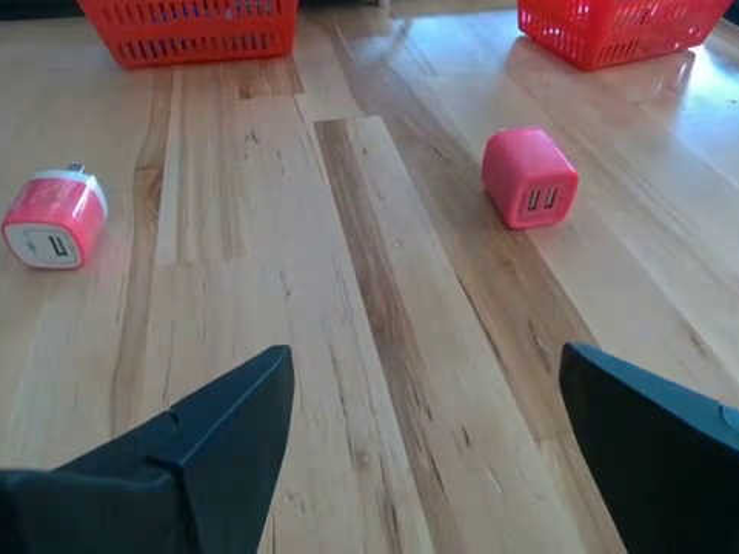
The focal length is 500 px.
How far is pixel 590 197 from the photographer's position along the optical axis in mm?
264

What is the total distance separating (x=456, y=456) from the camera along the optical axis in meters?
0.166

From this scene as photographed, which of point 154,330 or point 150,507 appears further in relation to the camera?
point 154,330

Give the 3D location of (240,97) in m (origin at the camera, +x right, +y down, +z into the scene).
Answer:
(-0.086, -0.121, 0.339)

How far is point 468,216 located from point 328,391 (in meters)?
0.120

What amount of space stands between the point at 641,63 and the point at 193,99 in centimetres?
33.9

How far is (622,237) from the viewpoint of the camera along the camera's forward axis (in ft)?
0.792

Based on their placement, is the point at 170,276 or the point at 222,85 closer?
the point at 170,276

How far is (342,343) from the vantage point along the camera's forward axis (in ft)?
0.653

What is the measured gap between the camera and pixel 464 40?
0.409 metres

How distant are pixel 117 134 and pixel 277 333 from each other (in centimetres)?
19.0

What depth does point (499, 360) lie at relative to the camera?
19.3 cm

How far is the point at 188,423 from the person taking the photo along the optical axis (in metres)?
0.070

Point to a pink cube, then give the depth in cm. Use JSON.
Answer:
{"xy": [530, 176], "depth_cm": 22.3}

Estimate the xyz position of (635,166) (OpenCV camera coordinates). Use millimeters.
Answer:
(155, -64, 284)

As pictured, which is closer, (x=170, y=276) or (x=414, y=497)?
(x=414, y=497)

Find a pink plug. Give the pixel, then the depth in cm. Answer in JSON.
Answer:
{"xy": [51, 220], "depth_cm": 20.8}

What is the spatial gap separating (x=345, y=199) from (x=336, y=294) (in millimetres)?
67

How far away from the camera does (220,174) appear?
278 mm
